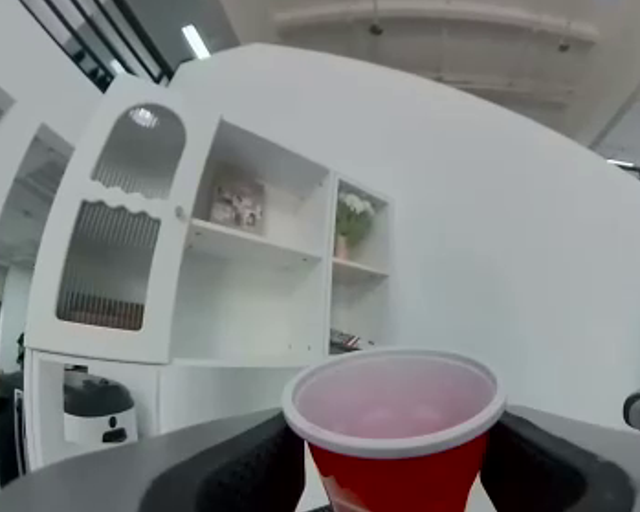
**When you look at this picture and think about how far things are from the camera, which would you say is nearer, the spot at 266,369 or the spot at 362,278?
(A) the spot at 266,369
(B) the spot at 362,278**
B

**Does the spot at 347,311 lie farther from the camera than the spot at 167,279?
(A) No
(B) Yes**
B

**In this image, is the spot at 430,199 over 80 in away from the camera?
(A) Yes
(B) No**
B

